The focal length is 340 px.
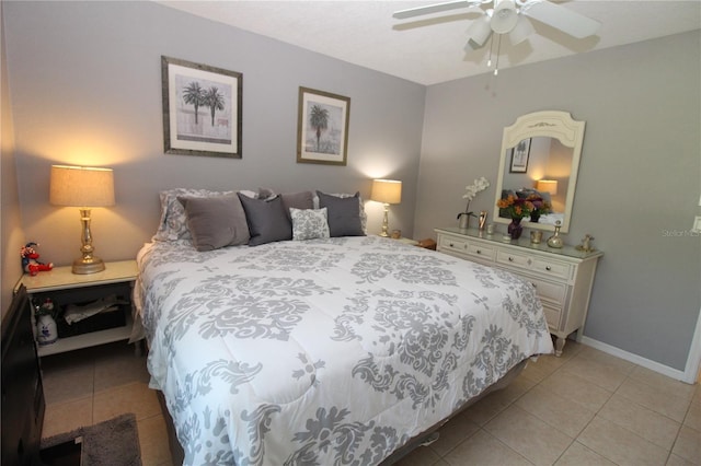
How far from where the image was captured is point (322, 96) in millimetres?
3271

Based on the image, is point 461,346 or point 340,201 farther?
point 340,201

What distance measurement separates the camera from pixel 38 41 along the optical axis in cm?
204

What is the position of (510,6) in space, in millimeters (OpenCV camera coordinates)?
(759, -1075, 1592)

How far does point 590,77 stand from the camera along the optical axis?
2783mm

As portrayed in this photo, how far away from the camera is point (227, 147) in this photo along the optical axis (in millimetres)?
2820

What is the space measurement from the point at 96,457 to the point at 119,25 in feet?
8.36

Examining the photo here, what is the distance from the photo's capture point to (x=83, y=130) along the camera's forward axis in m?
2.25

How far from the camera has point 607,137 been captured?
273 centimetres

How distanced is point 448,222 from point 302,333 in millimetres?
3128

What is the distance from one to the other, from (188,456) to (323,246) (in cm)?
168

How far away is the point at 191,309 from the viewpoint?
1.35m

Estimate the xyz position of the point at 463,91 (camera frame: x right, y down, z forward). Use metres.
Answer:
(1.25, -1.57, 3.72)

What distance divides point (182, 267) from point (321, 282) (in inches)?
31.0

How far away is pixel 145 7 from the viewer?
91.2 inches

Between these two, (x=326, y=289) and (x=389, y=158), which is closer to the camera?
(x=326, y=289)

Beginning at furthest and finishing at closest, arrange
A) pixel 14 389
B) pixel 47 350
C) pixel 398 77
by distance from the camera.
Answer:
pixel 398 77, pixel 47 350, pixel 14 389

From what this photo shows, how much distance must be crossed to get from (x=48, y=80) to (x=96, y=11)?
543 millimetres

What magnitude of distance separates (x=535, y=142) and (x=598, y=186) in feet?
2.20

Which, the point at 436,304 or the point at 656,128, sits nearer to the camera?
the point at 436,304

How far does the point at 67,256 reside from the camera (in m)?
2.30

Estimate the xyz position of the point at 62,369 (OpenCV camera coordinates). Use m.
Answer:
(-1.83, 0.87, 2.14)

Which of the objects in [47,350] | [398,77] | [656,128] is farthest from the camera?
[398,77]
